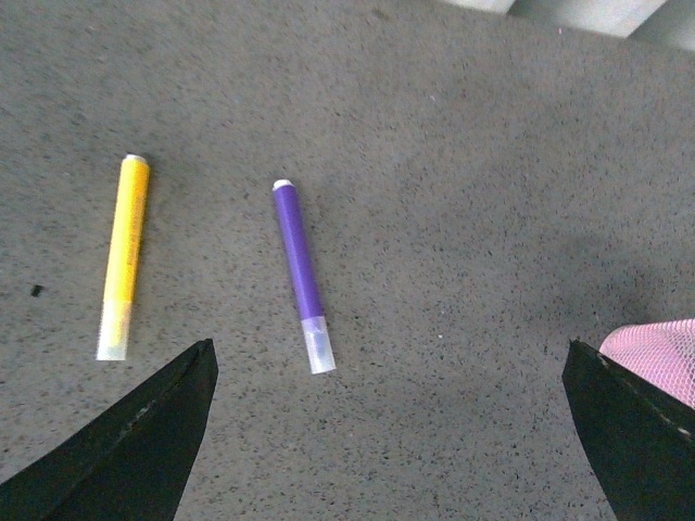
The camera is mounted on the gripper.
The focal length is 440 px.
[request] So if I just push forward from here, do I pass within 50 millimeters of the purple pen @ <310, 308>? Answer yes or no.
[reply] no
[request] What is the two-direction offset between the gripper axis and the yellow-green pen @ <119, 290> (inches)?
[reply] left 5.7 inches / down 2.8 inches
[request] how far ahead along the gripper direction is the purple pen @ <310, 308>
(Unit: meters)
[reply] 0.148 meters
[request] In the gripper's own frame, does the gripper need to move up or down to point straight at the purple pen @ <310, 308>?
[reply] down
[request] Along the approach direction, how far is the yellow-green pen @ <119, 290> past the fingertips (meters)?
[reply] 0.139 meters
